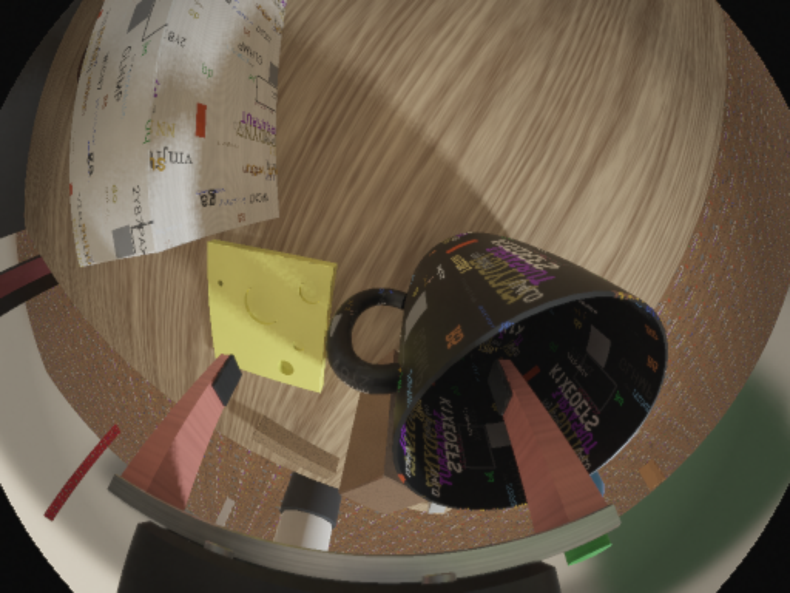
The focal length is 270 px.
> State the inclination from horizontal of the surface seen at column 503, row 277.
around 90 degrees
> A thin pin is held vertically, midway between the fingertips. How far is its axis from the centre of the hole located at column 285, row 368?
around 10.4 centimetres
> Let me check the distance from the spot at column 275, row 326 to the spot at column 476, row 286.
around 15.7 centimetres
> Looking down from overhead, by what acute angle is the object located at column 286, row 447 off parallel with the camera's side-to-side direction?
around 38 degrees
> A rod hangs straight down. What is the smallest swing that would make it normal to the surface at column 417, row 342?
around 90 degrees
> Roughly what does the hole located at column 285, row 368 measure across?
around 1.4 centimetres
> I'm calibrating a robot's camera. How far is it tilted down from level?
around 69 degrees
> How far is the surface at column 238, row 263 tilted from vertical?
around 90 degrees
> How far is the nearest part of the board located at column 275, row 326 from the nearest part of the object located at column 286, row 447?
around 6.3 centimetres
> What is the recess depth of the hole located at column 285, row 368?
around 0.8 centimetres
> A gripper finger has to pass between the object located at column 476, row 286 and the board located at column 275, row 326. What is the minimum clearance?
around 3.2 centimetres
